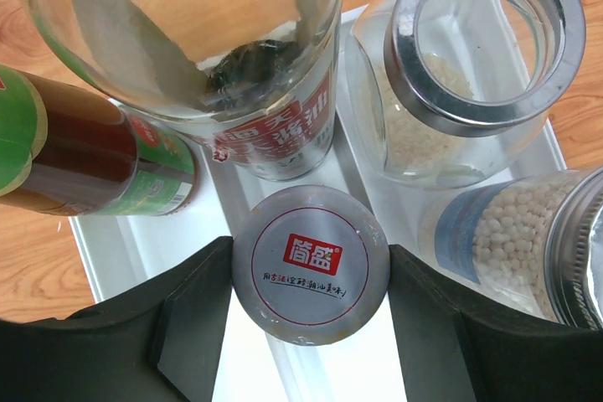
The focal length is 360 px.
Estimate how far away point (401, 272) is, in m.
0.121
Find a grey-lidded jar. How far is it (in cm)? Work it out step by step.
Pixel: (310, 276)
Edge pixels: (311, 185), (311, 346)
Span in pixels = 346 - 185 = 161 px
Actual span ≈ 6.1 cm
Depth = focal length · actual span / span in pixels = 360 · 6.1 / 161 = 13.6 cm
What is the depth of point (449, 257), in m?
0.166
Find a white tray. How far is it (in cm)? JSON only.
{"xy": [138, 251], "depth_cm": 23.7}
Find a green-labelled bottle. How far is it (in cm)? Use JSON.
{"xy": [75, 146], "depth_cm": 12.2}
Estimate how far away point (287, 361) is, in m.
0.232
